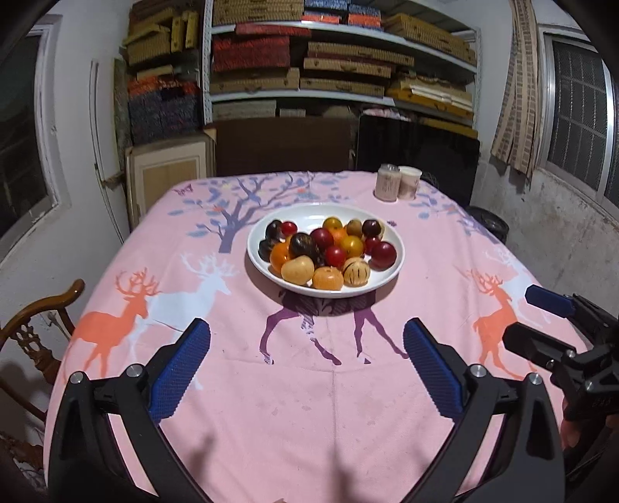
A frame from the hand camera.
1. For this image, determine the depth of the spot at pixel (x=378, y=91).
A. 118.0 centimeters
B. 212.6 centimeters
A
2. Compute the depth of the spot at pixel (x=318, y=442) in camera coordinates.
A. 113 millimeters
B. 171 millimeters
B
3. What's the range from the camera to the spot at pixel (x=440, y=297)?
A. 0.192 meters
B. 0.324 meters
B
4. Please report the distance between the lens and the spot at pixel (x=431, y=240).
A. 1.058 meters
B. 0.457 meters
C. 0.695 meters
B
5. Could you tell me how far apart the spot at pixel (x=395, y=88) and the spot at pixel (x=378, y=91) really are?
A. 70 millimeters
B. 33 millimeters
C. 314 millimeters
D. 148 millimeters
D
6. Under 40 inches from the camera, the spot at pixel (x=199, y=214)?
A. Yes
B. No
A
